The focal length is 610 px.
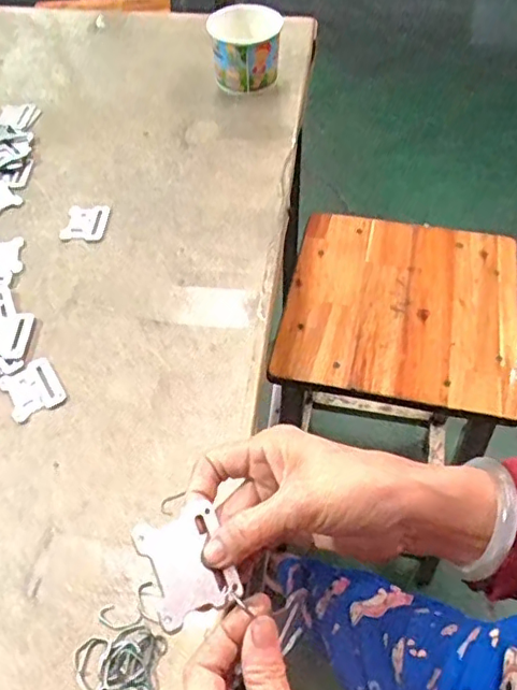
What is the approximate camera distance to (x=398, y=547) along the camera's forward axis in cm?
31.4

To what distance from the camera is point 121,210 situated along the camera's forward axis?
65.4cm

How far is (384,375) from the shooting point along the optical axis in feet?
2.306

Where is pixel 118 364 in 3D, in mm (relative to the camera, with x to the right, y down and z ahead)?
(-123, 17, 533)

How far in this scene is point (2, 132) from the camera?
0.721 meters

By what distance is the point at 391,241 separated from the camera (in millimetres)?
830

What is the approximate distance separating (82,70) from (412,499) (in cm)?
76.7

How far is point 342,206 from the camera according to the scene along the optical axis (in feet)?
5.546

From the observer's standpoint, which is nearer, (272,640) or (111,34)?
(272,640)

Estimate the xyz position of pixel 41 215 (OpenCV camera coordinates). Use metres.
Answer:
(-0.233, -0.139, 0.652)

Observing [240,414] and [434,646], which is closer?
[240,414]

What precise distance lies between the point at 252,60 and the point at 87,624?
63.2cm

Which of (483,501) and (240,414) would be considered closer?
(483,501)

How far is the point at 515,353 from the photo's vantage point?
71.0 centimetres

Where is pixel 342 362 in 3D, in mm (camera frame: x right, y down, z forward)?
(100, 21, 721)

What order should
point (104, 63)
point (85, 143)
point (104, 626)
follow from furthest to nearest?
point (104, 63) > point (85, 143) > point (104, 626)

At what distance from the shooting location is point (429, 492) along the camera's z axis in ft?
0.986

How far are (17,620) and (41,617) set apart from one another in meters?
0.016

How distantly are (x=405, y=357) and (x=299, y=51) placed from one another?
0.442 metres

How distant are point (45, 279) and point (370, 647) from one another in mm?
518

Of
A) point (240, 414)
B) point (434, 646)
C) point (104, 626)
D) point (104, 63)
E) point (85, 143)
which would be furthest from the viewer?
point (104, 63)

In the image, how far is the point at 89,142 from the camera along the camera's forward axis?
0.729 metres

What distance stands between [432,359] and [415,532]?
44.3 centimetres
